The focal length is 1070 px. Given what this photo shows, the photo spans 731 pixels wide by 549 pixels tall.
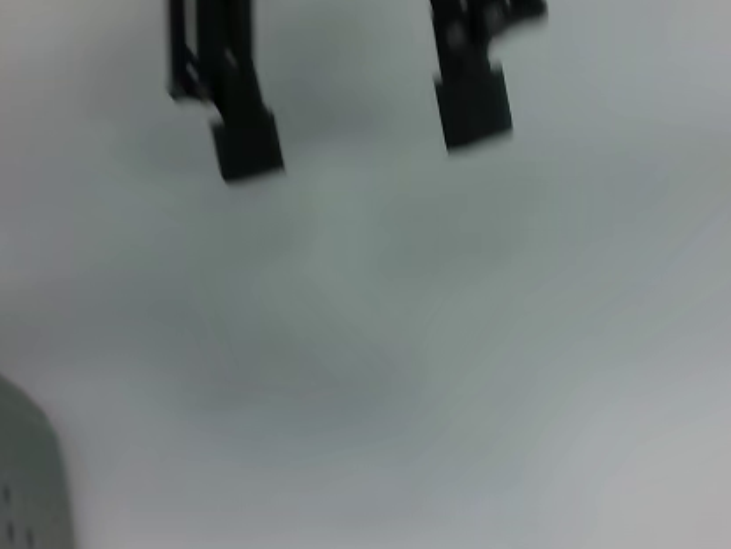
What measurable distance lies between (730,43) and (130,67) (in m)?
0.205

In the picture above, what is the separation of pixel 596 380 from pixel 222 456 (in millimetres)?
110

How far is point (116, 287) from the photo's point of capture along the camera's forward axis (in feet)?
1.157

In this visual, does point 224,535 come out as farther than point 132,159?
No

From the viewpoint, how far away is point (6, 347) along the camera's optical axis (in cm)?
35.3

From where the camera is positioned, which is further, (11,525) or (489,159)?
(489,159)

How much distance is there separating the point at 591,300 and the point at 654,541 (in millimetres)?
68

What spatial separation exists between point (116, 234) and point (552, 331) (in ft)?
0.491

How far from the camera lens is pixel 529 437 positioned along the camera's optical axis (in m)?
0.301

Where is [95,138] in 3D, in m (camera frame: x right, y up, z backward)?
(-0.097, 0.049, -0.381)

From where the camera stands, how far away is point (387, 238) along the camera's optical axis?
0.338m

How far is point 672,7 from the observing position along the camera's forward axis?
34.8cm

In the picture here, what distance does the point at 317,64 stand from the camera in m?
0.373

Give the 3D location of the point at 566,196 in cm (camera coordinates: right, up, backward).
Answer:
(6.0, 2.4, -32.9)

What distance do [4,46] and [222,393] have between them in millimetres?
178

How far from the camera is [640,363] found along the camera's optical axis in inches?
11.92

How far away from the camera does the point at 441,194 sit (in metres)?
0.340

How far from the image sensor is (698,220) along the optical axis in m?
0.316

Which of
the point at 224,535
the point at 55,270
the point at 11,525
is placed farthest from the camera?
the point at 55,270

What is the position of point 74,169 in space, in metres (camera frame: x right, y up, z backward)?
(-0.104, 0.038, -0.377)

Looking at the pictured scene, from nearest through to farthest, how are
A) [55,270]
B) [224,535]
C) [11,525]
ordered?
[11,525] → [224,535] → [55,270]

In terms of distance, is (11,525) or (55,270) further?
(55,270)

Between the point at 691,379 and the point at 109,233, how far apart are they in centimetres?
19.1
